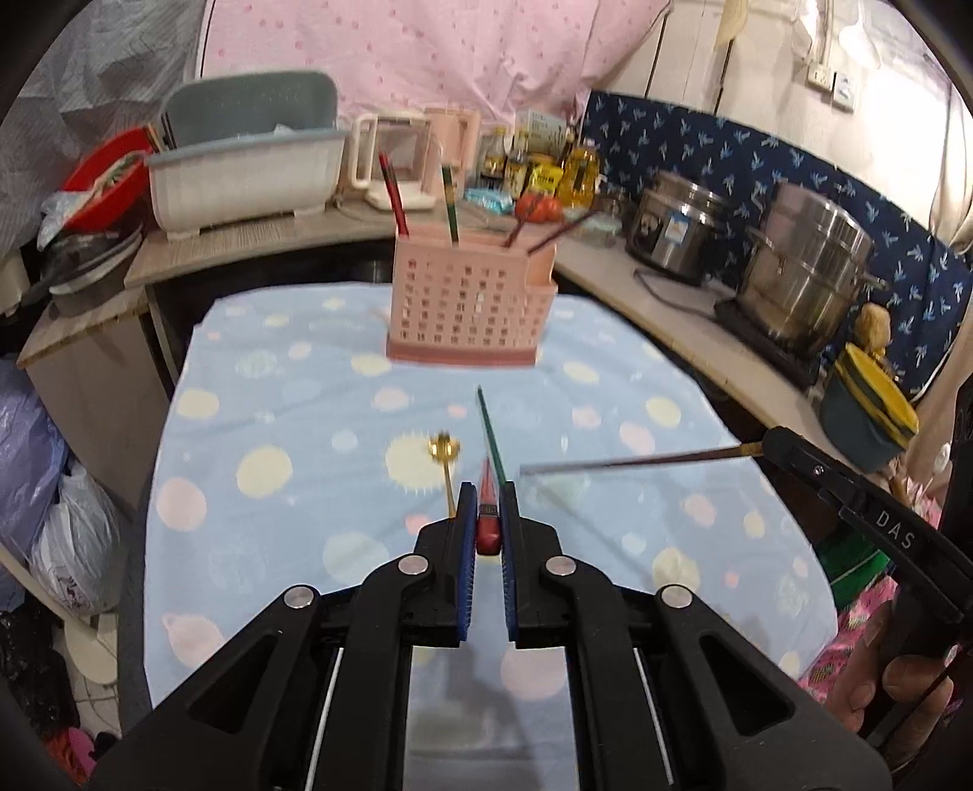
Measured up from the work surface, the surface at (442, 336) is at 1.4 inches.
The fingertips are 5.9 inches off the work surface.
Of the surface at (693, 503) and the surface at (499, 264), the surface at (499, 264) is higher.
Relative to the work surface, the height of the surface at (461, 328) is 1.8 inches.
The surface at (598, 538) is 0.0 inches above the work surface.
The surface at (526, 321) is 2.4 inches above the work surface.
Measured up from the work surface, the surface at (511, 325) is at 2.2 inches.
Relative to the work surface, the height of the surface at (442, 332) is 1.5 inches.
